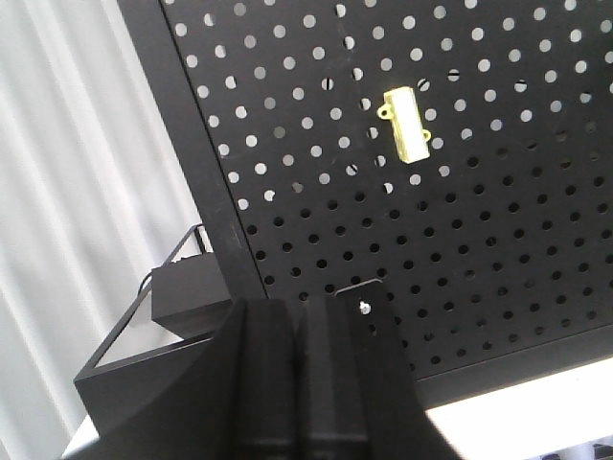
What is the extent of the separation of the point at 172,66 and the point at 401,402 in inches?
8.31

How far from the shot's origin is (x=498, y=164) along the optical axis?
0.261 m

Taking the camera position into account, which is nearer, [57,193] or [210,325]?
[210,325]

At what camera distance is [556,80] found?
0.250m

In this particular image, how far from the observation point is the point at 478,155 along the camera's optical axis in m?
0.260

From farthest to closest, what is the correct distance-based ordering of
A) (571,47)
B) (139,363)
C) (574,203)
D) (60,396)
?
(60,396) → (139,363) → (574,203) → (571,47)

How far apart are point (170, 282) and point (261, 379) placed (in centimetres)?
27.5

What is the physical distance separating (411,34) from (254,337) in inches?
7.62

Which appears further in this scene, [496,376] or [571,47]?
[496,376]

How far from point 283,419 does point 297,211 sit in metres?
0.192

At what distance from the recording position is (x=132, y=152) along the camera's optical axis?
3.094 feet

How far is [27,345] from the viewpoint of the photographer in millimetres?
1006

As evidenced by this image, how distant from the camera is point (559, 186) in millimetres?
266

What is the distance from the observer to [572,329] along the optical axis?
286mm

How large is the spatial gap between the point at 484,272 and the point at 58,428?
1.099 meters

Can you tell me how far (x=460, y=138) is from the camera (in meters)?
0.257

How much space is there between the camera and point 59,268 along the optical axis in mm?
979

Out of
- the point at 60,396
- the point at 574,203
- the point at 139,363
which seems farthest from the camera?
the point at 60,396

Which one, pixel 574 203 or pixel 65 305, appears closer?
pixel 574 203

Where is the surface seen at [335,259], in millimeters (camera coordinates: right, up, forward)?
(22, -29, 272)

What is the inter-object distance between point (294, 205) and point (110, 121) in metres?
0.771

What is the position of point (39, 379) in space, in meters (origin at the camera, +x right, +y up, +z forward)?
(-0.555, -0.367, 1.022)

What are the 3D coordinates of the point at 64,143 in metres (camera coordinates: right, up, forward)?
(-0.455, 0.128, 0.927)
